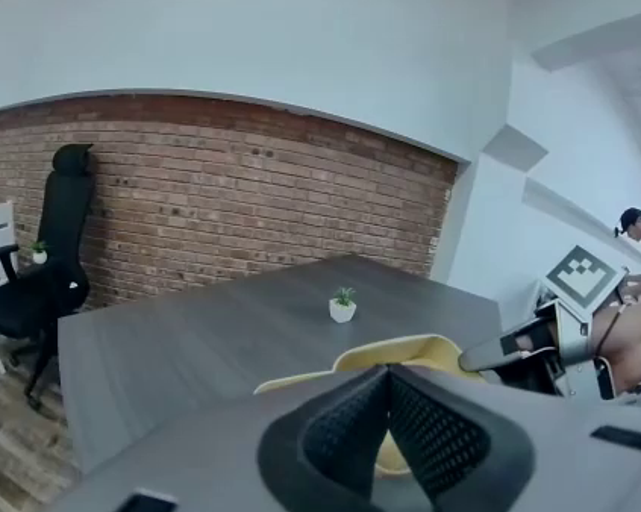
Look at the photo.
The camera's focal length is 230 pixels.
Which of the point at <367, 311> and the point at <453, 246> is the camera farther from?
The point at <453, 246>.

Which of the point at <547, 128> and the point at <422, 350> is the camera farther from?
The point at <547, 128>.

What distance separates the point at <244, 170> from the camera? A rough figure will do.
114 centimetres.

